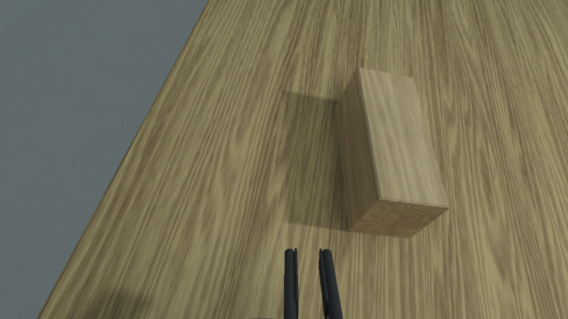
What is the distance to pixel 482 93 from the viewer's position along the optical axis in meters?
0.408

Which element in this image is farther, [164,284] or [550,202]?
[550,202]

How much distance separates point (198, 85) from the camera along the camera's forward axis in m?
0.312

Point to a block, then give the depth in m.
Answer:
[387,156], 0.252 m

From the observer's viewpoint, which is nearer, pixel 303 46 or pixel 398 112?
pixel 398 112

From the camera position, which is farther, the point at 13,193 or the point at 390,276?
the point at 13,193

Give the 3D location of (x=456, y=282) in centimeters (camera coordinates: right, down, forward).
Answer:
(12.1, 8.6, 27.0)

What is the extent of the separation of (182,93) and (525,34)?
46.5cm

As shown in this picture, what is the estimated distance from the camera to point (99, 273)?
0.706 feet

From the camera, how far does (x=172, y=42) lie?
1256mm

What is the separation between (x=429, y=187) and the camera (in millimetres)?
246

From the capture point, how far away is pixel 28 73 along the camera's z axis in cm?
104.6

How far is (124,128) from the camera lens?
1.027 meters

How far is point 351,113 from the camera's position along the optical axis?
296 mm

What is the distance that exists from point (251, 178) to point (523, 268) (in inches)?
8.51

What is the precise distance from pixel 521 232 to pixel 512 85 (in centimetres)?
19.7

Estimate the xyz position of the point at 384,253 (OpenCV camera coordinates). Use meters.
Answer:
(0.070, 0.066, 0.268)

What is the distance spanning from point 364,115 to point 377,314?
0.132 meters
